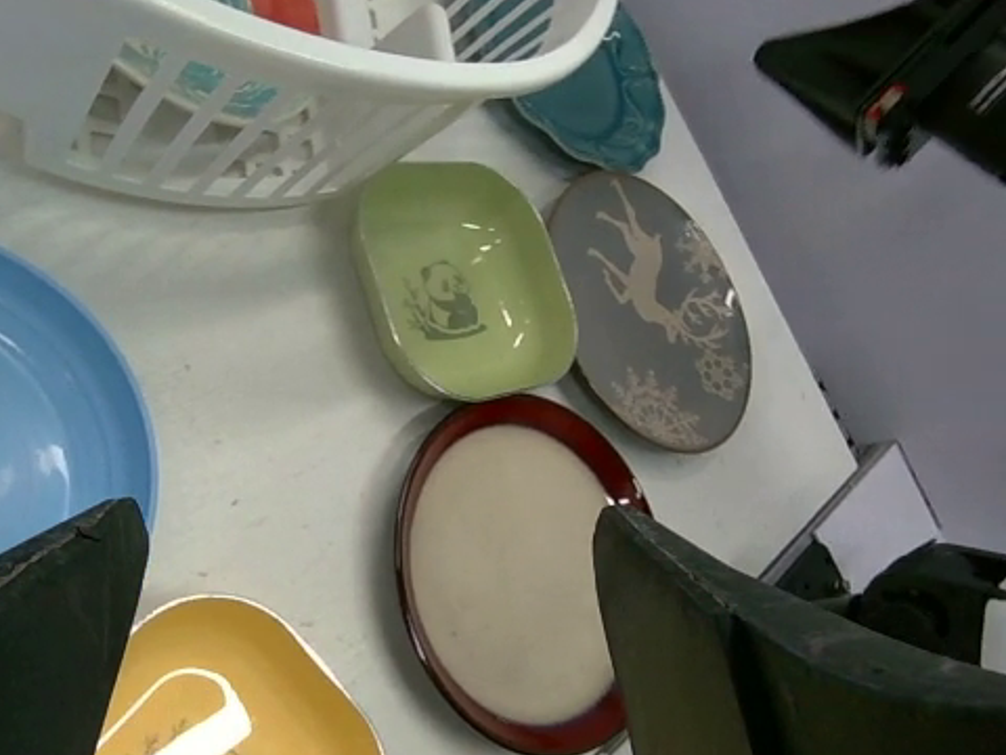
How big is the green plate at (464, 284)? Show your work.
True size ≈ 14.3 cm
Edge pixels: (428, 165), (498, 395)
Apparent size = √((498 - 428)² + (395 - 165)²) = 240 px
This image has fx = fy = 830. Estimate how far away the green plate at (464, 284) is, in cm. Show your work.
Depth = focal length × true size / apparent size = 830 × 14.3 / 240 = 49.5 cm
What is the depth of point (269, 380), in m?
0.42
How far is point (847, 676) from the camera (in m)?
0.07
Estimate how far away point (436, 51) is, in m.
0.40
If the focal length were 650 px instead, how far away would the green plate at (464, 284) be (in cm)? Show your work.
Depth = focal length × true size / apparent size = 650 × 14.3 / 240 = 38.7 cm
